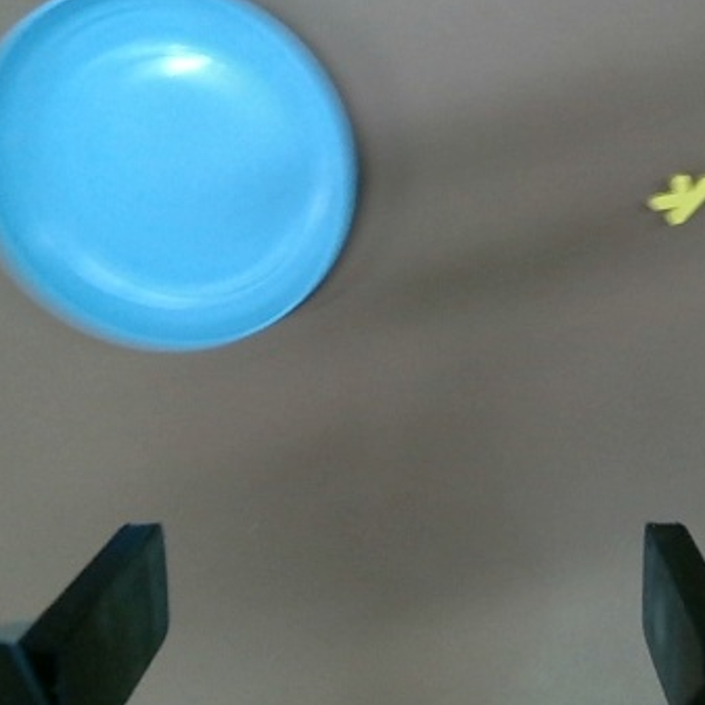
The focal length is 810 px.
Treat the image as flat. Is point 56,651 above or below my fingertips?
Below.
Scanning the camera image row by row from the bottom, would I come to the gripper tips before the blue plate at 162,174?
Yes.
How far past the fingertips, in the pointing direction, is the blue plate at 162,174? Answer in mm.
About 284 mm.
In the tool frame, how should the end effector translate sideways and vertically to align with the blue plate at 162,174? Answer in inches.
Left by 6.0 in, up by 2.8 in.
